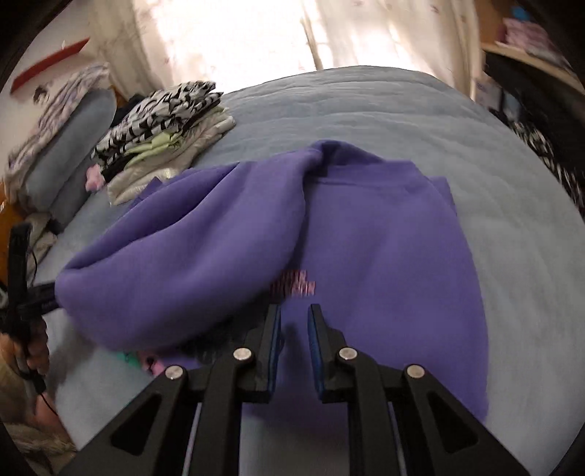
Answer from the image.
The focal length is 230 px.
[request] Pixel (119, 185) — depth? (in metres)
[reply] Around 0.380 m
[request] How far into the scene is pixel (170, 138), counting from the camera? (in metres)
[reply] Around 0.323 m
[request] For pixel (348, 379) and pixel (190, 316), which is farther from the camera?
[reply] Pixel (190, 316)
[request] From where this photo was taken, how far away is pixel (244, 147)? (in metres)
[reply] Around 0.394 m
